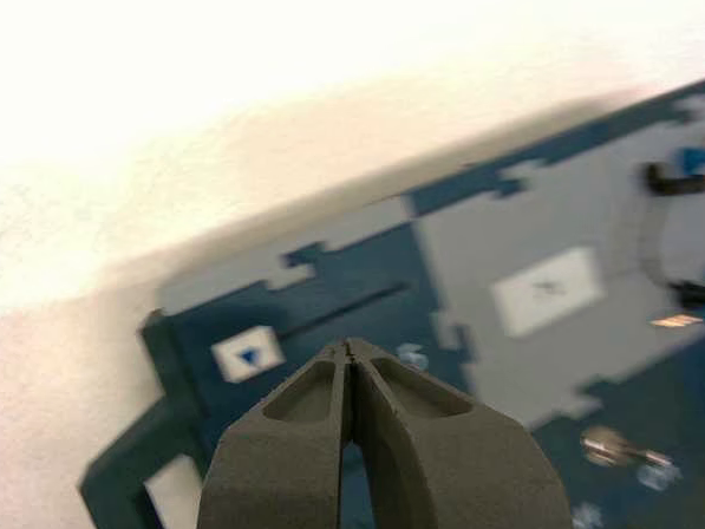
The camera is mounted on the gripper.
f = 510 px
How far back from the lens is the surface at <376, 52>? Approx. 29.1 centimetres
The surface at <97, 281> — depth? Approx. 24.3 centimetres
I need to know if the surface at <680, 115> is closer than 50 centimetres to the camera. Reply YES or NO. YES
Does the surface at <56, 410> sit beyond the 40 centimetres mark from the camera? Reply YES or NO. NO
The surface at <469, 352> to the surface at <376, 52>, how far? Approx. 17.8 centimetres
